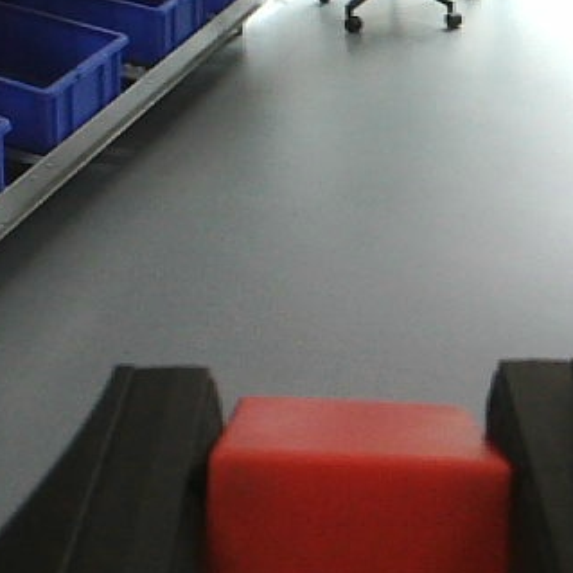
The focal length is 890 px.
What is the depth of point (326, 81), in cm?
278.8
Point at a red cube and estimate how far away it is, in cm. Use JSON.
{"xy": [360, 520], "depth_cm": 9.4}
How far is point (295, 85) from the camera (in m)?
2.769
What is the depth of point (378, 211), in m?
2.090
